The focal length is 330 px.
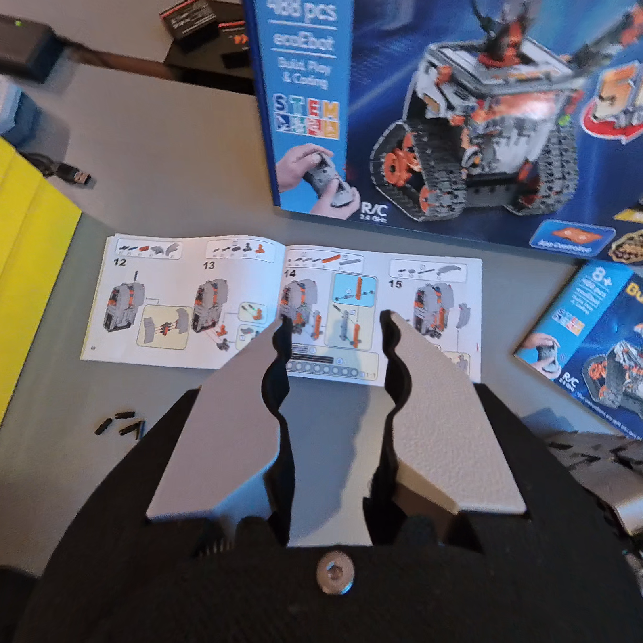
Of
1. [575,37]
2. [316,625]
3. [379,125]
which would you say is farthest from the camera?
[379,125]

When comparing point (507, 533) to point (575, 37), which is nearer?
point (507, 533)

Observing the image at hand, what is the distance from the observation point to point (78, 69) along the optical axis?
1.365 feet

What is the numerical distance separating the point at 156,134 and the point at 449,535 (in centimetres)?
44.8

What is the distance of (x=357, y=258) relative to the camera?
1.021 feet

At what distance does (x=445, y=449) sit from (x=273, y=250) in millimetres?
272

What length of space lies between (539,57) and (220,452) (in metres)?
0.25

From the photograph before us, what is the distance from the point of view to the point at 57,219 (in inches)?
13.25

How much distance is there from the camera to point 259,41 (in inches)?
8.69

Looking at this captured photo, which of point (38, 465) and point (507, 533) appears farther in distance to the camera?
point (38, 465)

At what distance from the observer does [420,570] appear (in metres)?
0.05

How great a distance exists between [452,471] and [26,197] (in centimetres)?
39.1

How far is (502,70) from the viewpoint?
19.4cm

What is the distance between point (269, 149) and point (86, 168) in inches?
9.28

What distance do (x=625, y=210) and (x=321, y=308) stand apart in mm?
239

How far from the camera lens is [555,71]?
0.19 meters

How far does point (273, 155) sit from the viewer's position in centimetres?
27.4

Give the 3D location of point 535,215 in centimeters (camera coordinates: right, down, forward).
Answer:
(16.6, -8.0, 24.8)

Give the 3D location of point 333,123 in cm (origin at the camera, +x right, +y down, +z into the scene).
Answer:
(1.0, -13.8, 24.3)

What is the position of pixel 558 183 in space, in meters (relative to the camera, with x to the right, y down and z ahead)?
(0.168, -0.095, 0.227)

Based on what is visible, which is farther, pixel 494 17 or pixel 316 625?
pixel 494 17

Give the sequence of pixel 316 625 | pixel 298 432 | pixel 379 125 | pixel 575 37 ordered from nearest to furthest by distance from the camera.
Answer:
pixel 316 625
pixel 575 37
pixel 379 125
pixel 298 432

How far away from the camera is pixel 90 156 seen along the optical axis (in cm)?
38.2
